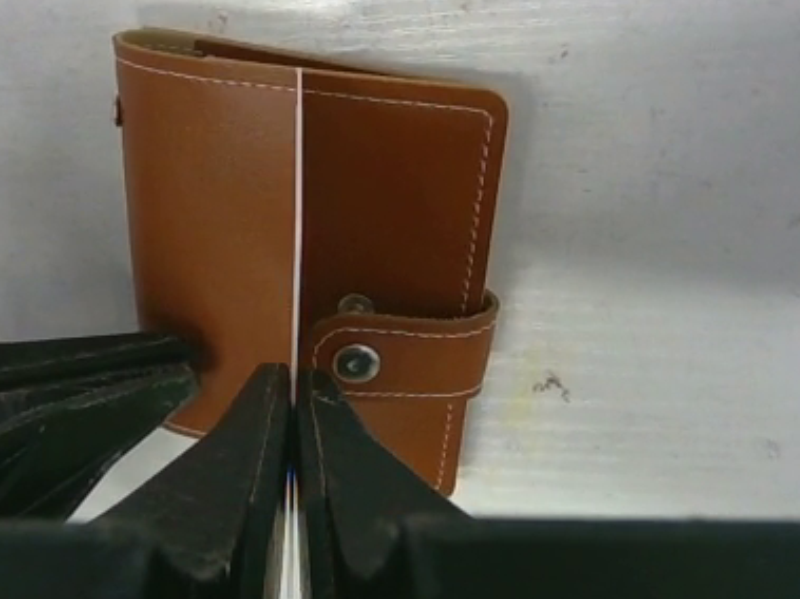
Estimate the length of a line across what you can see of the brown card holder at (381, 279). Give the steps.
Real span ~ 8.1 cm
Edges: (129, 228), (492, 295)
Span in pixels = sqrt((492 - 129)**2 + (295 - 228)**2) = 369 px
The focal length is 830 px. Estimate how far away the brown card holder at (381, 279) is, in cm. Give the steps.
Distance from the camera = focal length * real span / span in pixels = 830 * 8.1 / 369 = 18.2 cm
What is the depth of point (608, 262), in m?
0.165
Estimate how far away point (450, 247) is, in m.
0.168
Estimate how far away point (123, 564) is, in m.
0.037
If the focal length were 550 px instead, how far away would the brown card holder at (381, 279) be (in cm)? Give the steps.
Distance from the camera = focal length * real span / span in pixels = 550 * 8.1 / 369 = 12.1 cm
